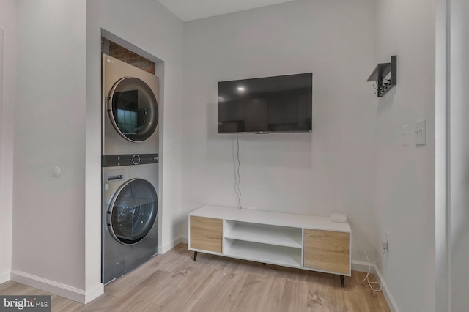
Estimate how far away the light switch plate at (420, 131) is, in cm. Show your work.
Edge pixels: (420, 120), (420, 145)
Real span ≈ 13.4 cm
Span in pixels = 145 - 120 = 25 px
Focal length ≈ 230 px
Depth = focal length × real span / span in pixels = 230 × 13.4 / 25 = 123.3 cm
